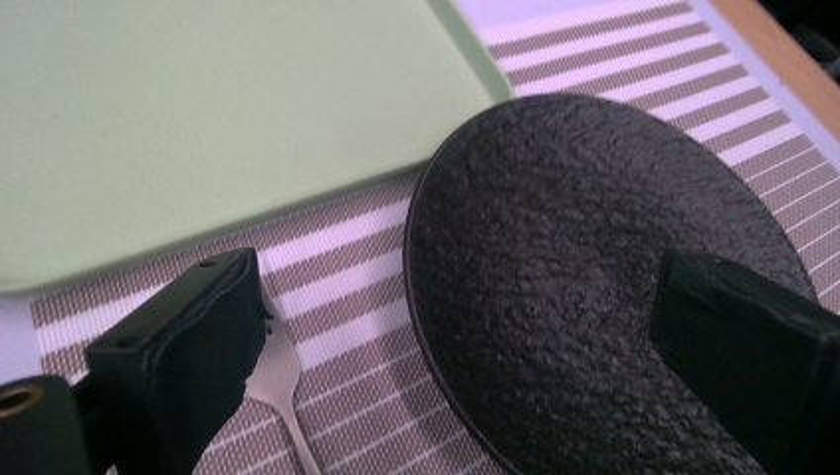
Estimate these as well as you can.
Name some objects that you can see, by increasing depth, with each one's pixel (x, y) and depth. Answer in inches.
1. silver fork: [276, 375], 6.7 in
2. striped placemat: [367, 400], 6.8 in
3. light green tray: [129, 131], 7.8 in
4. black textured plate: [537, 234], 8.3 in

